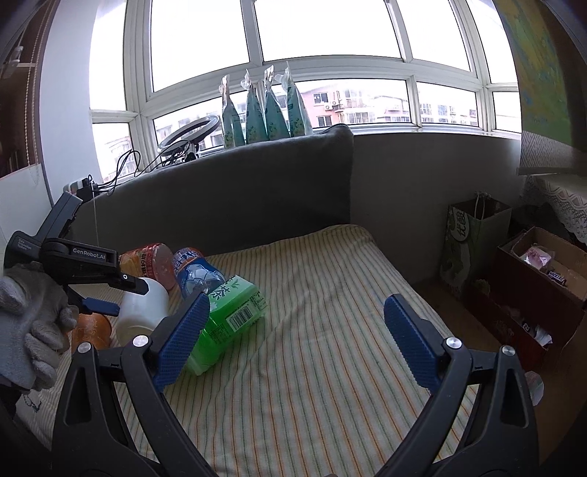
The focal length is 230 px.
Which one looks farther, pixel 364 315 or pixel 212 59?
pixel 212 59

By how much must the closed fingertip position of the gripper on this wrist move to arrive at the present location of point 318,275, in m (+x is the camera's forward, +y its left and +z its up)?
(0.184, -0.032, -0.024)

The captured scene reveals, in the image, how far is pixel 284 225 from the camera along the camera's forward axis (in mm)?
466

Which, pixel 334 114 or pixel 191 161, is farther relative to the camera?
pixel 334 114

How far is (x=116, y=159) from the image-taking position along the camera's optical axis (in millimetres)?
818

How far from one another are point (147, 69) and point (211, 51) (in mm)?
392

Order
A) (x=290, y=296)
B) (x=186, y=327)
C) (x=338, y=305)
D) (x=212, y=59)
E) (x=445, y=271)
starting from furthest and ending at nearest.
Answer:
(x=212, y=59) → (x=445, y=271) → (x=290, y=296) → (x=338, y=305) → (x=186, y=327)

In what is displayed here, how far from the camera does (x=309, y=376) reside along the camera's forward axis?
177 mm

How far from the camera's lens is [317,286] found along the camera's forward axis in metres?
0.293

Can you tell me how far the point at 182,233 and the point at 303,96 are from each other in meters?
0.980

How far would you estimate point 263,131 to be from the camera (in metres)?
0.562

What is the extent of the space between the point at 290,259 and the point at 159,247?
0.723ft

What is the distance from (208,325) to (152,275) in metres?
0.176

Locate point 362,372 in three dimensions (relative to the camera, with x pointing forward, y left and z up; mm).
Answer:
(167, -60, -125)

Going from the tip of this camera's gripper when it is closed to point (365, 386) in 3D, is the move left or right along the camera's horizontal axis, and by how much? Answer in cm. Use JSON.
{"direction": "right", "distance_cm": 5.9}

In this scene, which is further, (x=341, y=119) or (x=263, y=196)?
(x=341, y=119)

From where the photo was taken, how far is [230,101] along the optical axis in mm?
502

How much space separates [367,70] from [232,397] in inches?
54.37

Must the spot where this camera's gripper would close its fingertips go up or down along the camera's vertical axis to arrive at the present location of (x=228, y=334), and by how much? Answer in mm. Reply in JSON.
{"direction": "down", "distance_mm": 65}

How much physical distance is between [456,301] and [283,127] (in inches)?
26.51

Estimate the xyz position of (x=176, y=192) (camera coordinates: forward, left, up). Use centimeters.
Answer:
(41.7, 24.4, 8.3)

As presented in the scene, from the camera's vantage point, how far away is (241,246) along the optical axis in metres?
0.471

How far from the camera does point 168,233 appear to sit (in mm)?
443

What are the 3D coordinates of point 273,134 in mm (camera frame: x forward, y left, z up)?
(566, 57, 263)

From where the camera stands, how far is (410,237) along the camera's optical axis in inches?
20.42

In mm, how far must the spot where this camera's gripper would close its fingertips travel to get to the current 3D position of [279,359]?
116

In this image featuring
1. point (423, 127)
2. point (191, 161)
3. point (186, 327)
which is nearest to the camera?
point (186, 327)
